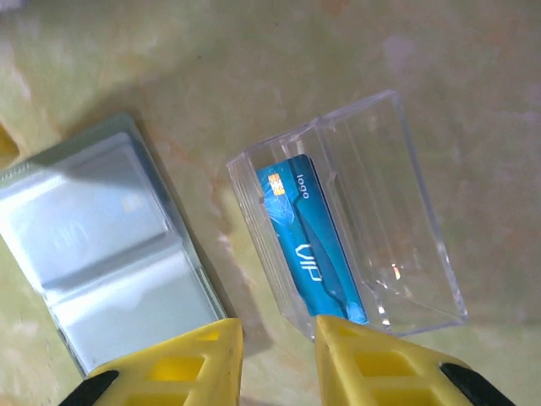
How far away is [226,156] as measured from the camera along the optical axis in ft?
0.64

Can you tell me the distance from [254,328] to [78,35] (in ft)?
0.67

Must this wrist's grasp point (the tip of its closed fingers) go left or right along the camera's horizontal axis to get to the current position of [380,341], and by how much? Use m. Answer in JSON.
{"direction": "right", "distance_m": 0.022}

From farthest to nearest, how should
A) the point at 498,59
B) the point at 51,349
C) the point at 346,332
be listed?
the point at 51,349 → the point at 498,59 → the point at 346,332

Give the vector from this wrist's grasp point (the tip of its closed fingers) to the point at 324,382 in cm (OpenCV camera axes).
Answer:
(1.1, 0.7, -1.3)

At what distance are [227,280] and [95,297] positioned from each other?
82 mm

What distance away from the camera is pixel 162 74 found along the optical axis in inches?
7.50

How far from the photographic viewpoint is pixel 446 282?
201 millimetres

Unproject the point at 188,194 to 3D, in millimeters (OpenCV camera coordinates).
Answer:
(-51, -6, 199)

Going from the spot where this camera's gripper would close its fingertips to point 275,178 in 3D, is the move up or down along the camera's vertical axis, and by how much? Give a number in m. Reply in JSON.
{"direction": "up", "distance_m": 0.049}

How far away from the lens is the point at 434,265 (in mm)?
200

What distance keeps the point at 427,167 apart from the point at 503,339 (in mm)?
120

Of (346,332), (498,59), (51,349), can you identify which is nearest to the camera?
(346,332)

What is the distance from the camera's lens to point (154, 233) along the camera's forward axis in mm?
190

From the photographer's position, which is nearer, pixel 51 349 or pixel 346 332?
pixel 346 332

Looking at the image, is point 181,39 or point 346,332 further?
point 181,39

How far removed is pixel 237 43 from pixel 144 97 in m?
0.06

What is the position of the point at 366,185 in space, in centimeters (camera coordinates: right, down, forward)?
(5.5, -1.1, 19.5)

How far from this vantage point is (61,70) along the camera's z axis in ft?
0.63

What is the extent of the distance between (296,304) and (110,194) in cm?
12.9

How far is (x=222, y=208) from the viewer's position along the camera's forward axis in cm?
20.0

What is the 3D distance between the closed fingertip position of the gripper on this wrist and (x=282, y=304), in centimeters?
11.7

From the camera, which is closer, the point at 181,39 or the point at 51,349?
the point at 181,39

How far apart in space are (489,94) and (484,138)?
2.5 centimetres

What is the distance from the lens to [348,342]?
0.07 metres

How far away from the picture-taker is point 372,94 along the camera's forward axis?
18.8 cm

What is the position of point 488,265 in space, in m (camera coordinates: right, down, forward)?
(0.131, 0.038, 0.199)
